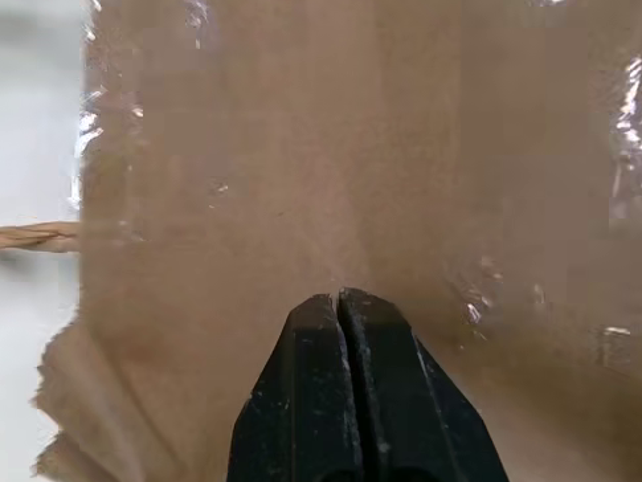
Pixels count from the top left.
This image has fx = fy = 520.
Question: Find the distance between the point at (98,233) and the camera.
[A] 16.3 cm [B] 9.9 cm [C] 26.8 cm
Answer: [B] 9.9 cm

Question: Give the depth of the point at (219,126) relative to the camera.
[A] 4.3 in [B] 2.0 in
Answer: [A] 4.3 in

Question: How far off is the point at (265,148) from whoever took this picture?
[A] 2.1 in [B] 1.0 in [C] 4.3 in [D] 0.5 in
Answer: [C] 4.3 in

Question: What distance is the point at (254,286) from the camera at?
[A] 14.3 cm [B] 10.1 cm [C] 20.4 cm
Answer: [B] 10.1 cm

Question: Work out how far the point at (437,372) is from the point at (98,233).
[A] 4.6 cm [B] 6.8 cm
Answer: [B] 6.8 cm

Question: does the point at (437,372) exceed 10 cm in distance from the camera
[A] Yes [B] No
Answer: [B] No

